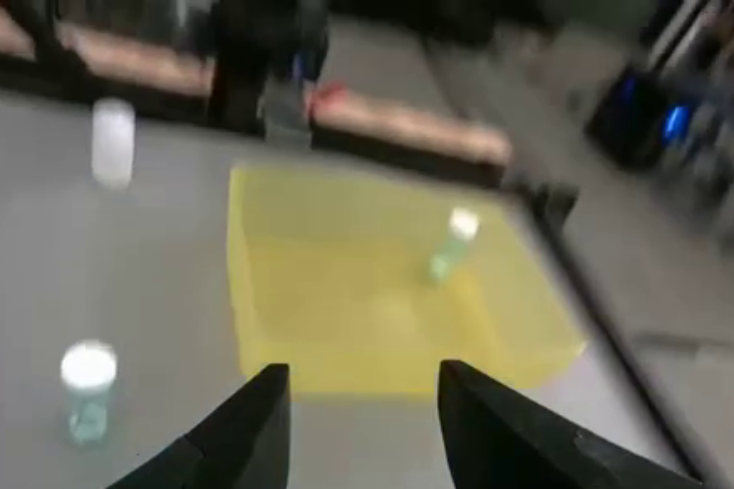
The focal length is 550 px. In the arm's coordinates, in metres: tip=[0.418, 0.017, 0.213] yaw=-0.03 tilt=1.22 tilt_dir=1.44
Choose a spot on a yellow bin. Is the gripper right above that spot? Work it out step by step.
Yellow bin: pixel (352, 298)
Spot straight below the gripper: below the picture
Offset right in the picture ≈ 0.069 m
Offset up in the picture ≈ 0.268 m
Picture right, in the arm's axes = (cos(yaw), sin(yaw)) = (cos(-0.03), sin(-0.03)) = (1.000, -0.030)
Picture up, in the arm's axes = (-sin(yaw), cos(yaw)) = (0.030, 1.000)
Move = offset right × picture right + offset up × picture up = 0.069 × (1.000, -0.030) + 0.268 × (0.030, 1.000) = (0.077, 0.266) m
Goal = tip + move = (0.418, 0.017) + (0.077, 0.266) = (0.495, 0.283) m
Distance to move = √(0.077² + 0.266²) = 0.277 m
Lined up (within 0.02 m)? 0.277 ≥ 0.02, so no
